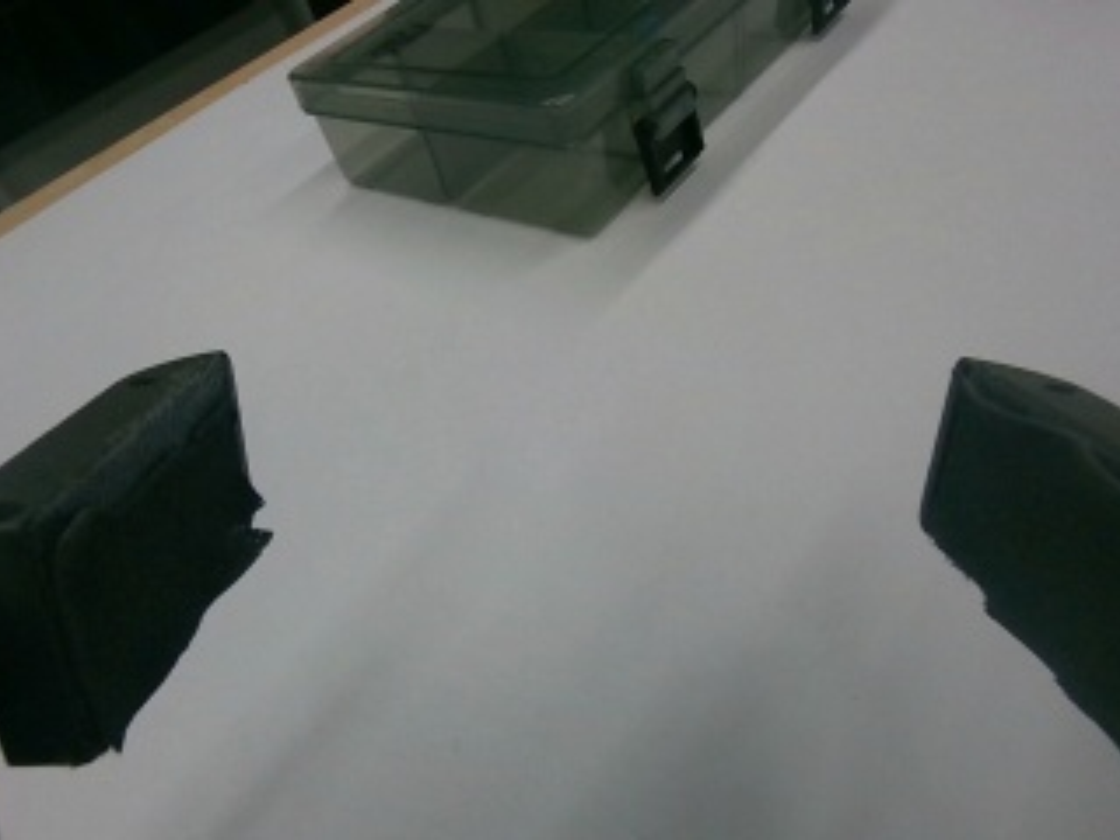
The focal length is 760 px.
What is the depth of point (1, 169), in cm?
141.7
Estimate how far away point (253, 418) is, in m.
0.222
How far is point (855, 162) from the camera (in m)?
0.237
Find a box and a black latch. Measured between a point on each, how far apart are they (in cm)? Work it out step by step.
Box: pixel (509, 110), depth ~ 21.8 cm
Black latch: pixel (670, 131), depth ~ 23.7 cm
Gap across the image ~ 5.0 cm
Depth gap = 23.7 - 21.8 = 1.9 cm
Total distance = sqrt(gap across the image**2 + depth gap**2) = sqrt(5.0**2 + 1.9**2) = 5.3 cm
